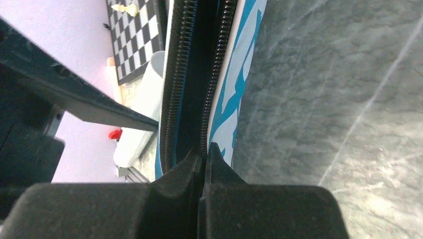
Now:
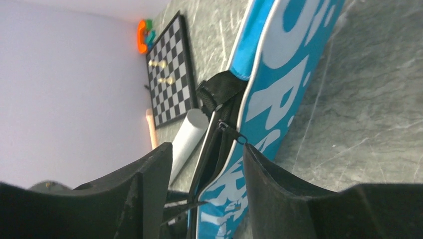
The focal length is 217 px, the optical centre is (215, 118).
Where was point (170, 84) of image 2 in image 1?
[133, 17]
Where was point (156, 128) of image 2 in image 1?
[120, 83]
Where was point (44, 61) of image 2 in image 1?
out of view
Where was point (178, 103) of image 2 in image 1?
[143, 45]
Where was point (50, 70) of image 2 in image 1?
out of view
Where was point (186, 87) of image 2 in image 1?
[154, 18]
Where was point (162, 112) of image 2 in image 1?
[125, 61]
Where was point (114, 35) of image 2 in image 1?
out of view
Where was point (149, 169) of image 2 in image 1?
on the gripper
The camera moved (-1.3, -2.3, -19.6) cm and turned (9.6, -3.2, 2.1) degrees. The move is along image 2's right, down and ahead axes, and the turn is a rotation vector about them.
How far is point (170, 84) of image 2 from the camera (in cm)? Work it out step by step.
In image 1: (133, 17)
Lens distortion: small
Without the rotation = (133, 17) rotated by (-9.6, 3.2, -2.1) degrees = (148, 62)
Disparity in x = 148 − 170 = -22 px
Pixels from centre = 148 − 215 = -67 px
Depth = (focal length × move right − pixels from centre × move ahead) ÷ disparity = (217 × (-1.3) − (-67) × (-19.6)) ÷ (-22) = (-282.1 − 1313.2) ÷ (-22) = -1595.3 ÷ (-22) = 72.5 cm
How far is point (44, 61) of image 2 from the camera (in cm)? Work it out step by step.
In image 1: out of view, so can't triangulate
Depth ≈ 71.9 cm
